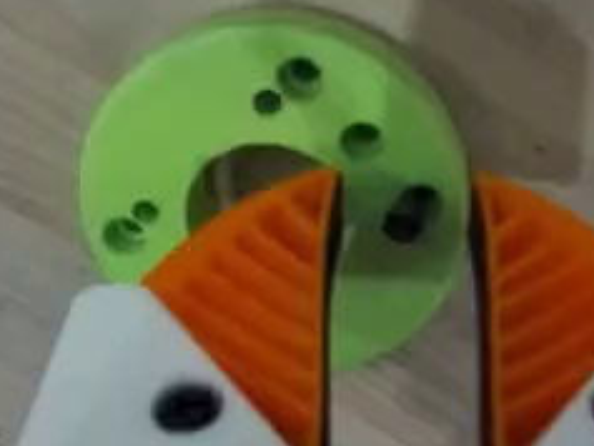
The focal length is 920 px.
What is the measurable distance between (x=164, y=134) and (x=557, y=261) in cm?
9.7

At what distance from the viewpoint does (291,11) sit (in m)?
0.202

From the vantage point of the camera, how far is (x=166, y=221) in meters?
0.228

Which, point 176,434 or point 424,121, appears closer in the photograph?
point 176,434

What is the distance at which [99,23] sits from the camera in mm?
217

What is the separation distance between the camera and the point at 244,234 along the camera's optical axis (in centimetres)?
15.7

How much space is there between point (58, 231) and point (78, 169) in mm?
36

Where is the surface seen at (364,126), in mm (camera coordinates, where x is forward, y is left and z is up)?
(203, -15, 22)

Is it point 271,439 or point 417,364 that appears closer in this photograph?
point 271,439

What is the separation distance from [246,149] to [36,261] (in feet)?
0.213

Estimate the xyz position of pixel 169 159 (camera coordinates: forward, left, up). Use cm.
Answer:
(20.8, 2.8, 1.4)

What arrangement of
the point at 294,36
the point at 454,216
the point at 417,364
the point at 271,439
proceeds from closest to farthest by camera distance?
1. the point at 271,439
2. the point at 294,36
3. the point at 454,216
4. the point at 417,364

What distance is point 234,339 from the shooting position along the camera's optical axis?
0.133 meters

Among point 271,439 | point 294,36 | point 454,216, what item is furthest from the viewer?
point 454,216

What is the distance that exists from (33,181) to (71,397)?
12.8 centimetres

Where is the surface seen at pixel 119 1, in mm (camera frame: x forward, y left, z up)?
(213, 41, 51)

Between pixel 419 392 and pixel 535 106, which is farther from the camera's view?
pixel 419 392

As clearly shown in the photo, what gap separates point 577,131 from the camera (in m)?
0.208

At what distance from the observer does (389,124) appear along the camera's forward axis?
196mm

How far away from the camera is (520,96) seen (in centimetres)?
20.7

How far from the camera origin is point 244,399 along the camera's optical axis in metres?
0.120

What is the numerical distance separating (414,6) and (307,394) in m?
0.109

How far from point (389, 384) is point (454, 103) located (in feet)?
0.275
